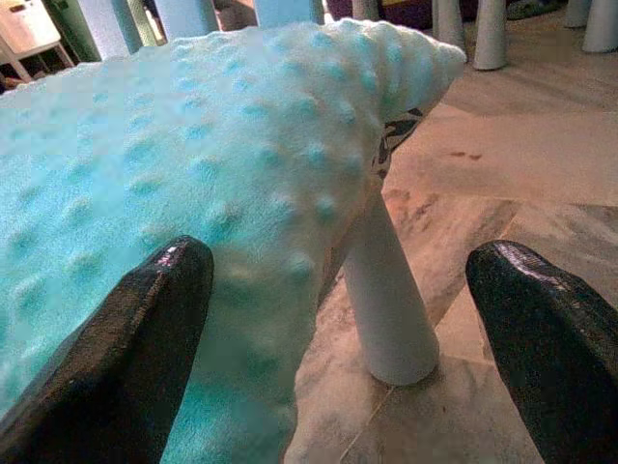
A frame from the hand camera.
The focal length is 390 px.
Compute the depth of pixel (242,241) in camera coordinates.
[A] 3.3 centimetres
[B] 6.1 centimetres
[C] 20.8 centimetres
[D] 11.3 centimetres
D
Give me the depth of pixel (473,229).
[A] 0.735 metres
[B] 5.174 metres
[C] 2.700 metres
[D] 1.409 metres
A
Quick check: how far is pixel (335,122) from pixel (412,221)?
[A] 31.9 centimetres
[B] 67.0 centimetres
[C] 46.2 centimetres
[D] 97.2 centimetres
B
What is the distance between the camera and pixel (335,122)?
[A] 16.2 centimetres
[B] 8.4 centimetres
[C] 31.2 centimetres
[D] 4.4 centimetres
A
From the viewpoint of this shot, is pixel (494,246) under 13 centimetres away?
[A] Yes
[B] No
A
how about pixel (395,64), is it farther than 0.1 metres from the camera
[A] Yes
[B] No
A
